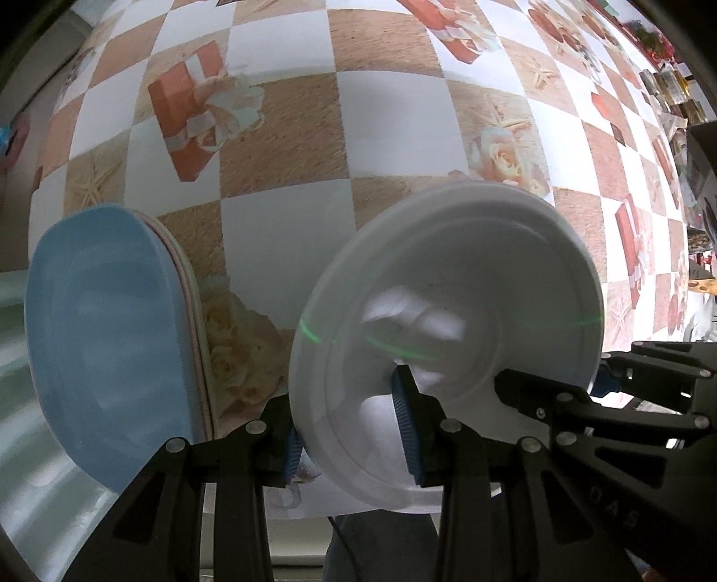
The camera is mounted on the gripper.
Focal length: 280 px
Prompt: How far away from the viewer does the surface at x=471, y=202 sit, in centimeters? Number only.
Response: 7.1

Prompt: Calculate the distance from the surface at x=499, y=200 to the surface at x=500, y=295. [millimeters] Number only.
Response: 60

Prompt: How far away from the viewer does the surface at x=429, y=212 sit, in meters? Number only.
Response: 0.071

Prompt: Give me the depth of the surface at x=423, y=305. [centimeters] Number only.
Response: 11.7

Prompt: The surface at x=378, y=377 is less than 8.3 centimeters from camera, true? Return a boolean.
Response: false

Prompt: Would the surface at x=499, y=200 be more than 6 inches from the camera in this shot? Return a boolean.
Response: false

